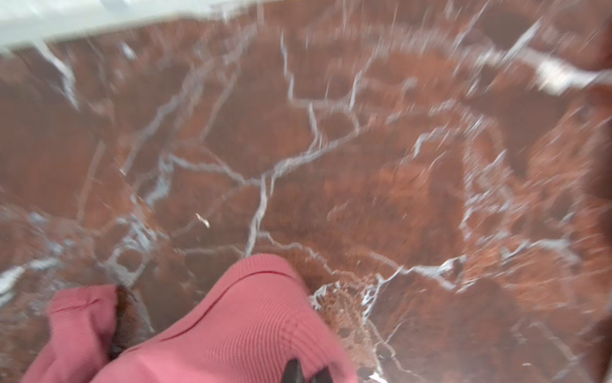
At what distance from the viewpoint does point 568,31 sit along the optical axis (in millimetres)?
231

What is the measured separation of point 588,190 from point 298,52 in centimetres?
23.3

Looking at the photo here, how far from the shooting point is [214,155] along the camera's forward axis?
23.1 cm

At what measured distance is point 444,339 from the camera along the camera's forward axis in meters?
0.200

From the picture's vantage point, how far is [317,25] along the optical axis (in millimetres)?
244

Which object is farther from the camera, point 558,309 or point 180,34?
point 180,34

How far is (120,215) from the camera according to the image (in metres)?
0.228

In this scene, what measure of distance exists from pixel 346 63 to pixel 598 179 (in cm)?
19.9

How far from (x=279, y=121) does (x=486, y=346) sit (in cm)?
20.9

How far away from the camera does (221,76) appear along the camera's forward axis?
242mm

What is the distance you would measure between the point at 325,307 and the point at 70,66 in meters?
0.267

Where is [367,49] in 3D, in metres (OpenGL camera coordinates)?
(0.048, 0.102, -0.238)

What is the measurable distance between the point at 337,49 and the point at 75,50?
21.1 cm

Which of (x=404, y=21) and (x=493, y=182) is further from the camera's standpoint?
(x=404, y=21)

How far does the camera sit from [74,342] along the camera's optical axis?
19.0cm

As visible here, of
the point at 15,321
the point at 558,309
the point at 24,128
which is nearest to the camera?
the point at 558,309

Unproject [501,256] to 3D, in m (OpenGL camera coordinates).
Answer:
(0.138, -0.043, -0.207)

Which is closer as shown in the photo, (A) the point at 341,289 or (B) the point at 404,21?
(A) the point at 341,289

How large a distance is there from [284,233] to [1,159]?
0.228 metres

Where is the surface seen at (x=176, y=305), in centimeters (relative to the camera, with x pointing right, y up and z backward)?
(-9.3, -7.6, -21.5)

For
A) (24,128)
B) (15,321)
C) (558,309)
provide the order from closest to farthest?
1. (558,309)
2. (15,321)
3. (24,128)

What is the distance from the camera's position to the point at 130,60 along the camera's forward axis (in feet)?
0.815

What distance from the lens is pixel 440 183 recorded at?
0.715 ft
